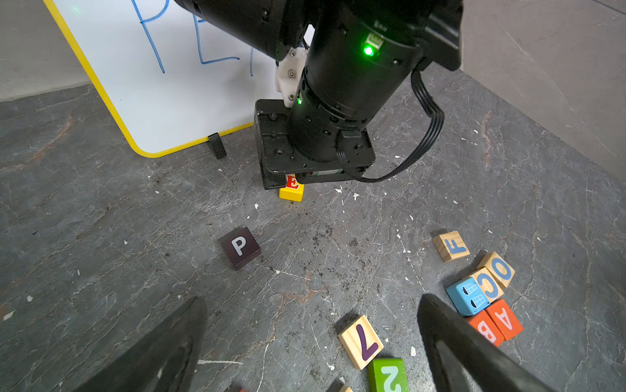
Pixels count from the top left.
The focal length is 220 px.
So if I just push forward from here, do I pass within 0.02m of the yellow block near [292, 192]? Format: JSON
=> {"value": false}
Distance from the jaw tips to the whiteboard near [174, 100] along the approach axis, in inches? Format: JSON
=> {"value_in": 8}
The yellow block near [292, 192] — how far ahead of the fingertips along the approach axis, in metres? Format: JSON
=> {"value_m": 0.17}
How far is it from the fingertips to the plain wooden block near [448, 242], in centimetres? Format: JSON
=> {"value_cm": 24}
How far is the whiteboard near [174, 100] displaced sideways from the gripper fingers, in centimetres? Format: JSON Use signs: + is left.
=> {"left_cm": 15}
